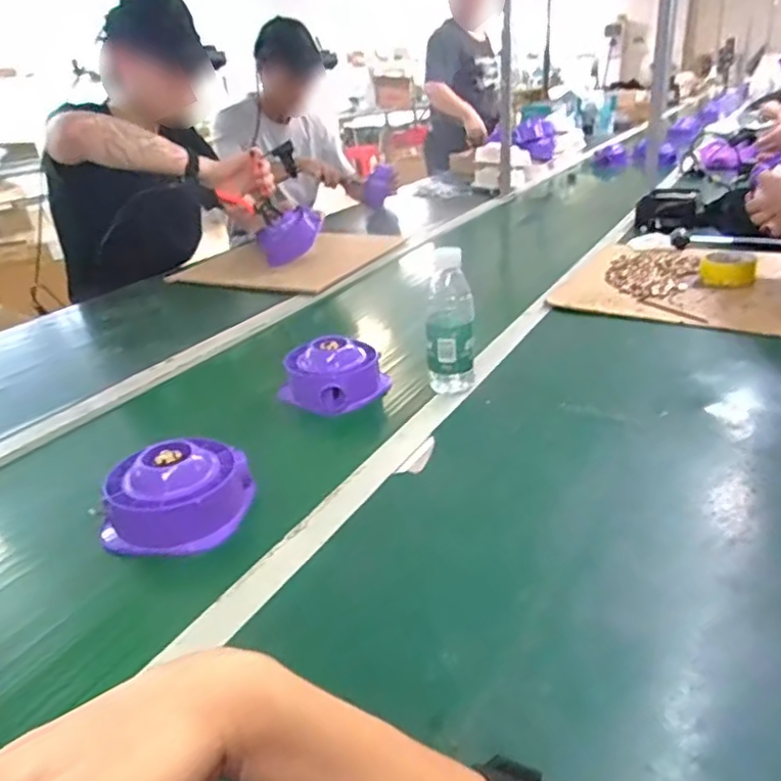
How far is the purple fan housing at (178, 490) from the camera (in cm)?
63.5
